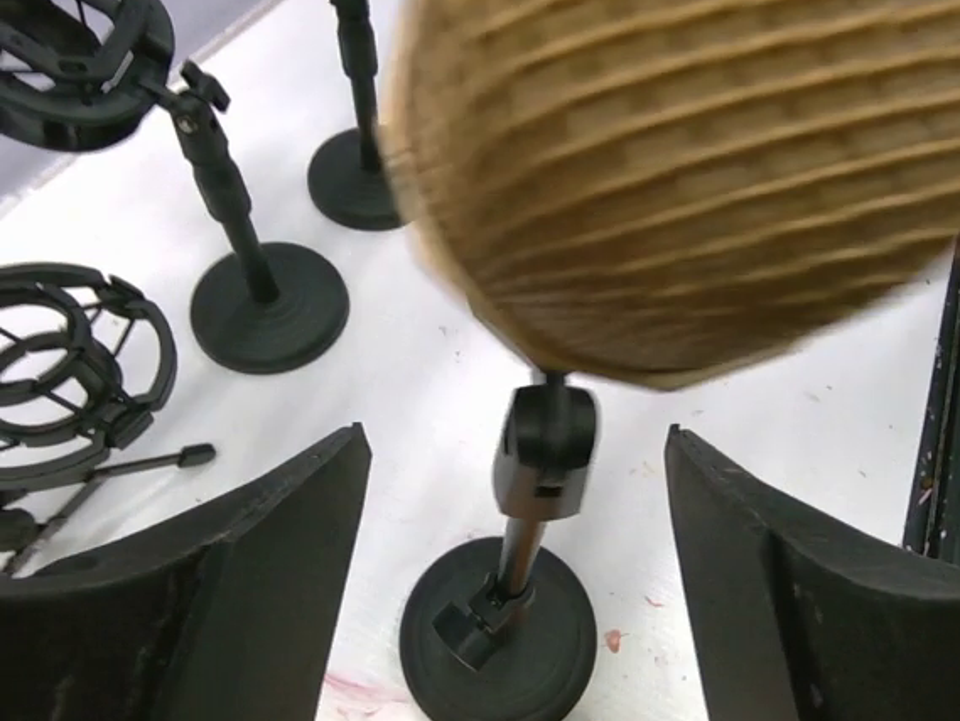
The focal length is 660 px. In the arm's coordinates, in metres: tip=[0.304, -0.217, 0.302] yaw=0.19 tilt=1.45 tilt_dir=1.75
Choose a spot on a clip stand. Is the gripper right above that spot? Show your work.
Clip stand: at (518, 642)
Spot straight below the gripper: (516, 447)
Error right in the image ≈ 0.016 m
Error up in the image ≈ 0.008 m (measured parallel to the ground, though from here the point appears below the landing spot)
Image right, in the arm's axes = (cos(yaw), sin(yaw)) = (cos(0.19), sin(0.19)) = (0.982, 0.189)
Image up, in the arm's axes = (-sin(yaw), cos(yaw)) = (-0.189, 0.982)
Move = error right · image right + error up · image up = 0.016 · (0.982, 0.189) + 0.008 · (-0.189, 0.982) = (0.014, 0.011) m
New position = tip + move = (0.304, -0.217) + (0.014, 0.011) = (0.318, -0.206) m
Length of the move = √(0.014² + 0.011²) = 0.018 m
Lined up (within 0.02 m)? 0.018 < 0.02, so yes
